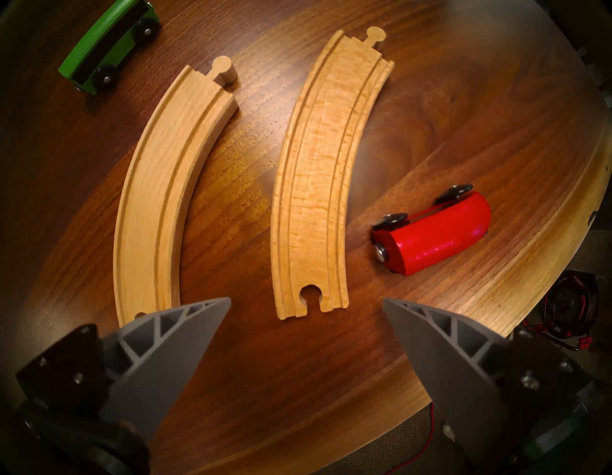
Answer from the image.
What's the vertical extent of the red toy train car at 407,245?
3.9 cm
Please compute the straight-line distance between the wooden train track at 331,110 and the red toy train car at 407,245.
8.0 cm
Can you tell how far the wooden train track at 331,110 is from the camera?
12.0 cm
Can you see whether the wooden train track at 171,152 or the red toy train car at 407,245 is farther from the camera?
the wooden train track
